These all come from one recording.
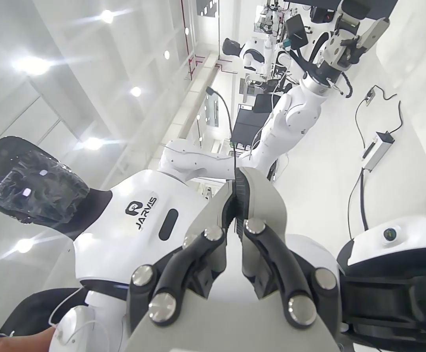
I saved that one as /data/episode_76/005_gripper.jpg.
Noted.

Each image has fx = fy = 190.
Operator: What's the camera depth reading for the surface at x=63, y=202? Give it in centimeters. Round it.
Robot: Roughly 43 cm
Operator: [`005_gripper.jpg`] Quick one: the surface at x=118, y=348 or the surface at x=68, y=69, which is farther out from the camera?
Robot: The surface at x=68, y=69
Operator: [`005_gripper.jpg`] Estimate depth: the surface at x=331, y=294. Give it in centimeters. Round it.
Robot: Roughly 6 cm
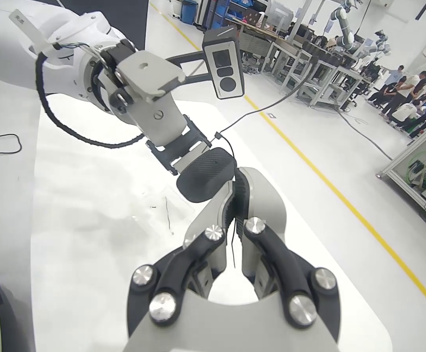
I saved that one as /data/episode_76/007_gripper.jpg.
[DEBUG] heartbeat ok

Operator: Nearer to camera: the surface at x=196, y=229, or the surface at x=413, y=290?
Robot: The surface at x=196, y=229
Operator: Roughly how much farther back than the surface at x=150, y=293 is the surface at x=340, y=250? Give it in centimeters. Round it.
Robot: Roughly 136 cm
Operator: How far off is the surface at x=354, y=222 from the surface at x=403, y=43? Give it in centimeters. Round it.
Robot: Roughly 498 cm
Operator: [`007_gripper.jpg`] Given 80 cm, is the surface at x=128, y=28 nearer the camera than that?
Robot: No
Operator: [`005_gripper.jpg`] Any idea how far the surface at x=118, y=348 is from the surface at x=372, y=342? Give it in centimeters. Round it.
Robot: Roughly 84 cm
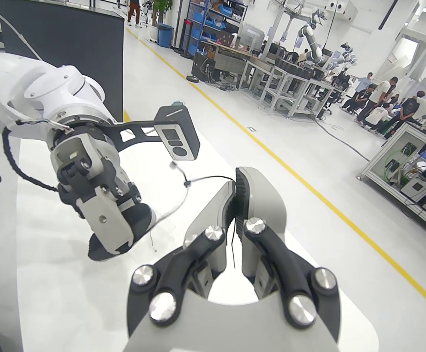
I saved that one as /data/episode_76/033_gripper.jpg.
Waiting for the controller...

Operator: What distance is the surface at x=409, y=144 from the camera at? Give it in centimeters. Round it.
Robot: Roughly 211 cm
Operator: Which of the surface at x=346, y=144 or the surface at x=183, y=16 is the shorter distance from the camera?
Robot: The surface at x=346, y=144
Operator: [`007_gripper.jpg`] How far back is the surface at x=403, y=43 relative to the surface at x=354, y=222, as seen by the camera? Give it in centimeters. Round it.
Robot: Roughly 196 cm
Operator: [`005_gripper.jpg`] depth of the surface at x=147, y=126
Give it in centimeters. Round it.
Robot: Roughly 504 cm
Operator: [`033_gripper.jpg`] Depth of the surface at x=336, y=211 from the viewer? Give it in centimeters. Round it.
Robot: Roughly 191 cm
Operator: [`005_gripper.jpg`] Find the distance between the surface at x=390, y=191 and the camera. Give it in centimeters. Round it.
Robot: Roughly 103 cm
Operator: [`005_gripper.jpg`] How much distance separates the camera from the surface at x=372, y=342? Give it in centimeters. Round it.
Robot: Roughly 58 cm
